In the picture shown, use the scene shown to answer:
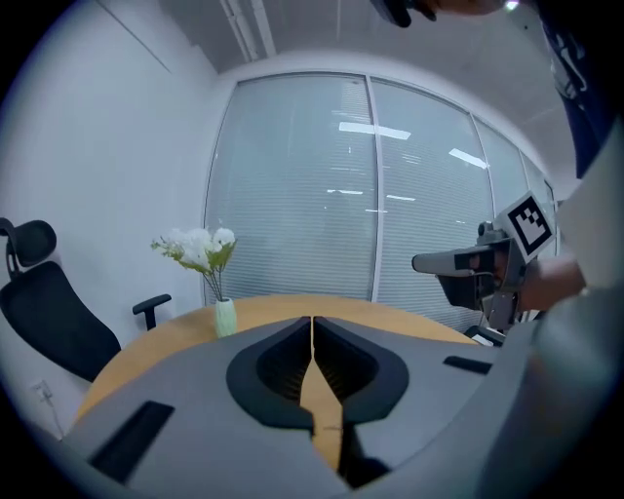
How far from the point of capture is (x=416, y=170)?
29.52 inches

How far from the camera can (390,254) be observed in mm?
779

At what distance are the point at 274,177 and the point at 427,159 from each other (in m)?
1.010

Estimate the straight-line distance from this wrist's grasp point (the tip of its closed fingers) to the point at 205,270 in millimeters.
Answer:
244

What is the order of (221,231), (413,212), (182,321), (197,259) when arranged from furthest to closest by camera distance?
(413,212)
(182,321)
(221,231)
(197,259)

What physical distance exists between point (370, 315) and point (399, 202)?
0.647m

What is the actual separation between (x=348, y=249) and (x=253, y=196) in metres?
0.639

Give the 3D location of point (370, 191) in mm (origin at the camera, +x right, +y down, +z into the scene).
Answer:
(344, -324, 782)

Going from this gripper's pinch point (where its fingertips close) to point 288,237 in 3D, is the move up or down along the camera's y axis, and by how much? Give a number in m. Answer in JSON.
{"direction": "up", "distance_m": 0.113}

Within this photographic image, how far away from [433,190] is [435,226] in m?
0.235

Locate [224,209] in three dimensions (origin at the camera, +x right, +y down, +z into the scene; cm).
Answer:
(-54.7, -24.6, 84.1)

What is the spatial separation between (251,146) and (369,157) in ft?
2.460

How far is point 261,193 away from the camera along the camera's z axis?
2.697 feet

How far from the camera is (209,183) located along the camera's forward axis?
0.836 metres

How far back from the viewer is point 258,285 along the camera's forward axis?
84.8 centimetres

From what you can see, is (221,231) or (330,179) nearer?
(221,231)

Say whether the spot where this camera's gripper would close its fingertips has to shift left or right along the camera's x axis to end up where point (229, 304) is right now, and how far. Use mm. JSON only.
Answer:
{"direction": "left", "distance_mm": 208}

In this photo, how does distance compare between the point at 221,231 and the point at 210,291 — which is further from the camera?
the point at 210,291

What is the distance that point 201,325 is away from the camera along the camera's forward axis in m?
0.383

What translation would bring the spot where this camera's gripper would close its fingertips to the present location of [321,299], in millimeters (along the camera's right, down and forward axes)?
(43, 206, 600)

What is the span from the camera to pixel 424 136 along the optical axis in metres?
0.732

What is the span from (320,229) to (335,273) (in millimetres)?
262

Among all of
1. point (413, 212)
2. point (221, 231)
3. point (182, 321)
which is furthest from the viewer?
point (413, 212)

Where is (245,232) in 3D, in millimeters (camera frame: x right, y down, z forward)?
(-396, -93, 840)

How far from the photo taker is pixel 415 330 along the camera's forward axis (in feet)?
1.344

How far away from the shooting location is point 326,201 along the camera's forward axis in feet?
2.630

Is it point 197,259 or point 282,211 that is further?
point 282,211
